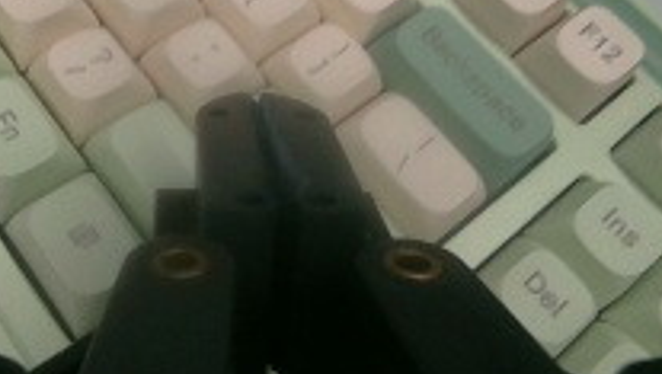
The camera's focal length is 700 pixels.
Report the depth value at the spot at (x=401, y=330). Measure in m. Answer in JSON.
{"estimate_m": 0.067}
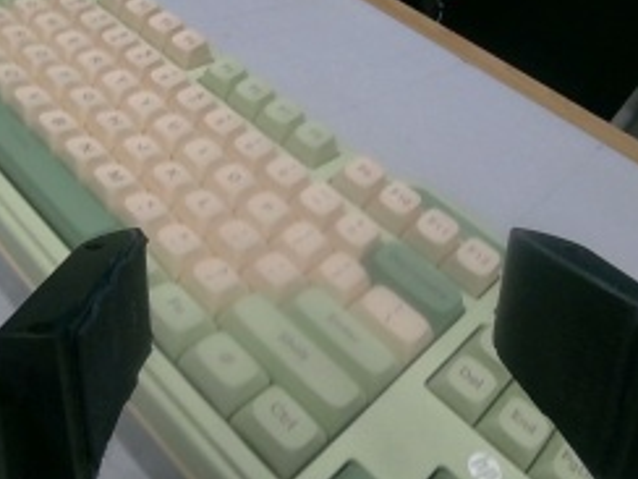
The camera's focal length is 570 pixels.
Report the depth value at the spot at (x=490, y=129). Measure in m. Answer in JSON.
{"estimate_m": 0.385}
